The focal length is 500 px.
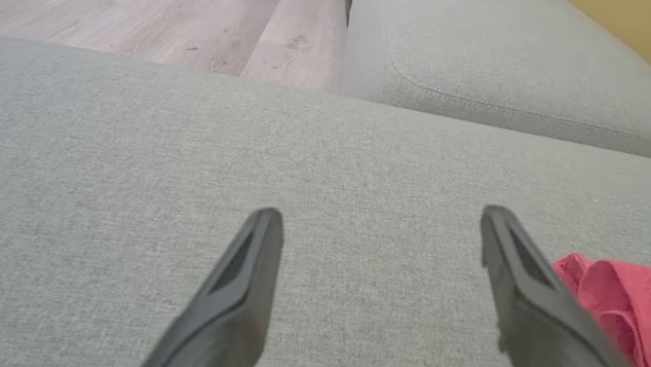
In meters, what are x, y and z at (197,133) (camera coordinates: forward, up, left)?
(0.336, 0.033, 0.082)

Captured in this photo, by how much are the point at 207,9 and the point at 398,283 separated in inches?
62.78

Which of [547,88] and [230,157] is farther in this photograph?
[547,88]

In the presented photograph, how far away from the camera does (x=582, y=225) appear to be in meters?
0.31

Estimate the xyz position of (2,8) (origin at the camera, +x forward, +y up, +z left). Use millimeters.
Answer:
(1363, 454, 835)

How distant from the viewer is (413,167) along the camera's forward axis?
1.118ft

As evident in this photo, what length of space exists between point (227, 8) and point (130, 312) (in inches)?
64.20

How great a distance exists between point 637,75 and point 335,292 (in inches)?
28.96

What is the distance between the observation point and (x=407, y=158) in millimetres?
350

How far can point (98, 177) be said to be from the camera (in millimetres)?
283

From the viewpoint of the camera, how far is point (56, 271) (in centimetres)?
22.7

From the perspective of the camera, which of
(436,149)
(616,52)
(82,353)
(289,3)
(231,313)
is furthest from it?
(289,3)

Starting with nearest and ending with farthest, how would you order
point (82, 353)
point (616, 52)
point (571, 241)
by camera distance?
point (82, 353)
point (571, 241)
point (616, 52)

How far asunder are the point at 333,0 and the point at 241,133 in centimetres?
184.8

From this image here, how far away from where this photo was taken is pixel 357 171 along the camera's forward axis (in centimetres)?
32.7

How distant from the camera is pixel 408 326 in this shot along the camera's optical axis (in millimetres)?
228

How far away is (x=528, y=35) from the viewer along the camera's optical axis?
0.76 metres

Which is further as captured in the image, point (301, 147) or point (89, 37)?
point (89, 37)

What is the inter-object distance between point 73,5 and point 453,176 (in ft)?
4.83

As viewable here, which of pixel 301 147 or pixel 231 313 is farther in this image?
pixel 301 147

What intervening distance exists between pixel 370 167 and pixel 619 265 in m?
0.17

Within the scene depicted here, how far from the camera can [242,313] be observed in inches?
3.14

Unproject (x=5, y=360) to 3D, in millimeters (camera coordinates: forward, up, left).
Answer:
(192, -65, 116)
